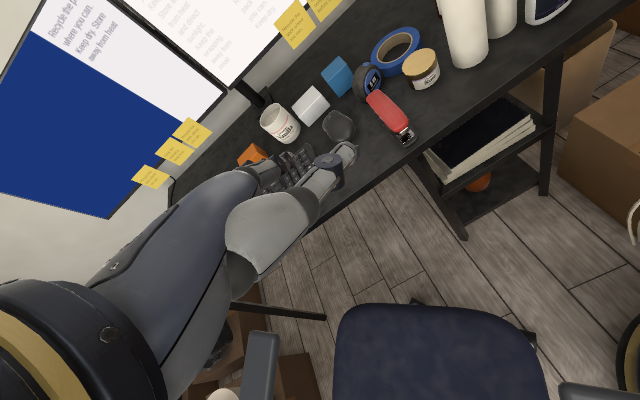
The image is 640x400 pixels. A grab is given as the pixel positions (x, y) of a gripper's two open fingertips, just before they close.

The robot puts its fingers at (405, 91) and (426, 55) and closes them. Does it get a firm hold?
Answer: Yes

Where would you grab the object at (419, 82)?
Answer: [[399, 80], [436, 84]]

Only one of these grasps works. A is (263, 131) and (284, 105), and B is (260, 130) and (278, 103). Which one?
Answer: A

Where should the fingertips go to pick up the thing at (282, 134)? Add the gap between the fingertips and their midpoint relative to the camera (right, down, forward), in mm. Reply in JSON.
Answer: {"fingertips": [[270, 137], [291, 111]], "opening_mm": 90, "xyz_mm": [-104, -201, 692]}

